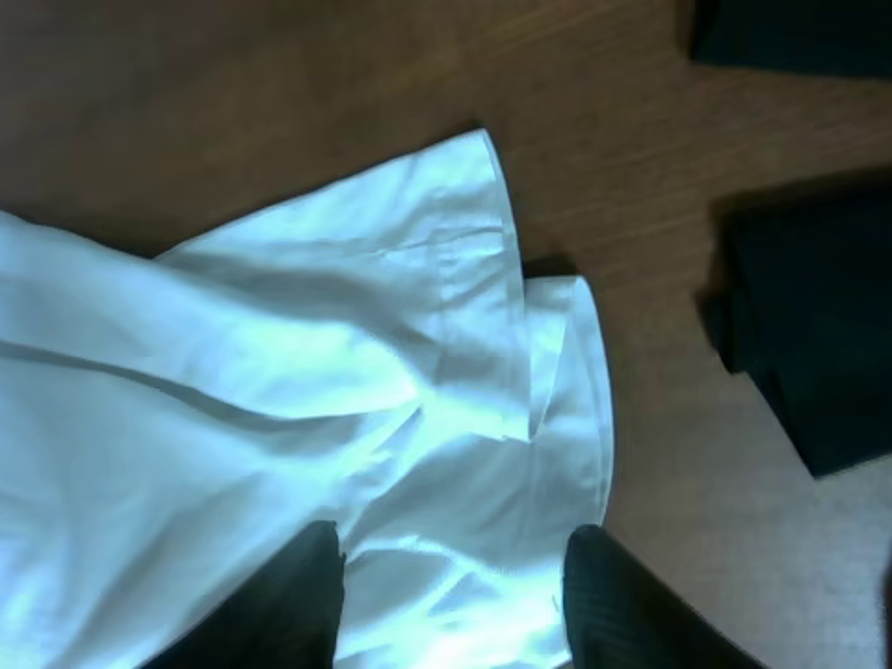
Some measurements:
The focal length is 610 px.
From the point of view of a person staring straight into this camera, is the white garment at [132, 409] toward their left or right?
Right.
If the robot turned its wrist camera as little as possible so that the white garment at [132, 409] ended up dead centre, would it turn left or right?
Left.
If a hook dragged the black garment at [879, 318] horizontally until it lined up with the picture's centre, would it move right or left?
Left.
